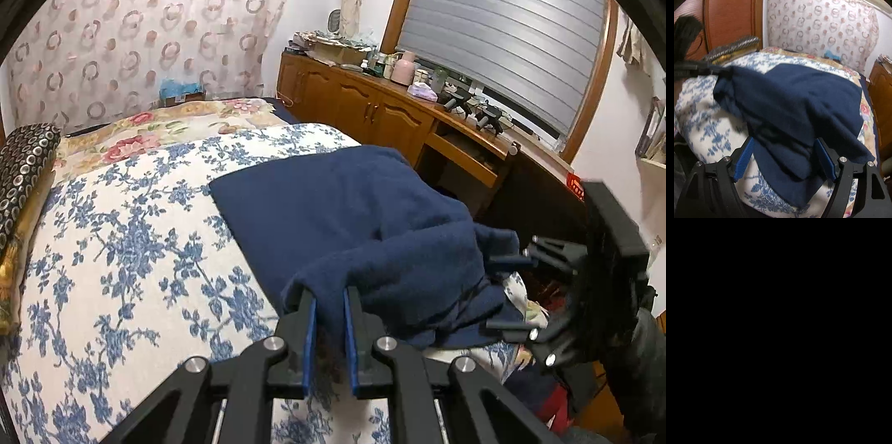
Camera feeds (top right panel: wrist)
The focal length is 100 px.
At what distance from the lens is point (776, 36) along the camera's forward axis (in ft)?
6.46

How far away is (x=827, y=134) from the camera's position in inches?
4.36

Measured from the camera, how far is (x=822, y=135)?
0.363 ft

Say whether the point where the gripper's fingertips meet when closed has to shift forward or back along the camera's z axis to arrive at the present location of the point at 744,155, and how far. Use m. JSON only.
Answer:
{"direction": "back", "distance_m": 0.050}

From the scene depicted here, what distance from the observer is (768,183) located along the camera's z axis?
0.11 m

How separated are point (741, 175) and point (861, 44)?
90.73 inches

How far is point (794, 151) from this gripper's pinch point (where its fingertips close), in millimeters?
20

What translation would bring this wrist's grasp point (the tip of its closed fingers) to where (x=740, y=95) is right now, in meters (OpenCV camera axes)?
(-0.069, -0.060, 0.020)

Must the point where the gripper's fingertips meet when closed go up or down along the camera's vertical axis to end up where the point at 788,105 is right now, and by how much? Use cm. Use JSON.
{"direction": "up", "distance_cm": 4.3}

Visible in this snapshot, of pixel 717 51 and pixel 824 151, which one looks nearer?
pixel 824 151

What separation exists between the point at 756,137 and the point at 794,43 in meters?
2.34

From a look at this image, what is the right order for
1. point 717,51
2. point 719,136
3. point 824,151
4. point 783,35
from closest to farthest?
point 824,151
point 719,136
point 717,51
point 783,35

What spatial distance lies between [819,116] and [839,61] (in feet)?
6.53

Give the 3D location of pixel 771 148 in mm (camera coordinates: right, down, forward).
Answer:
(-15, 52, 128)

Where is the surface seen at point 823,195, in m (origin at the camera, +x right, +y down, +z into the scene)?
(0.055, 0.118, 0.094)

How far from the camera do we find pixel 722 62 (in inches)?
15.17

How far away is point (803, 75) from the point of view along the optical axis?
0.884 ft

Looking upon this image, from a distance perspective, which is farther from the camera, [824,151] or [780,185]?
[780,185]

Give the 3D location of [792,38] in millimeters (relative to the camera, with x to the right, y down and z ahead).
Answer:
(195, -1542, 1868)

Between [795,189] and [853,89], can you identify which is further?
[853,89]

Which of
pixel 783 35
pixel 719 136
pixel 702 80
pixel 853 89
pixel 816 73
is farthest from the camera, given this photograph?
pixel 783 35

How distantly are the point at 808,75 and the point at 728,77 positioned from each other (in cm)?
19.8

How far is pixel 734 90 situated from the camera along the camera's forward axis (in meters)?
0.15

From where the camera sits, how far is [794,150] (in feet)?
0.38

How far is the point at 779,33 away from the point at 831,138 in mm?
2498

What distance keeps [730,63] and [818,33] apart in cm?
197.3

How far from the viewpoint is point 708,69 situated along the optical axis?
0.13m
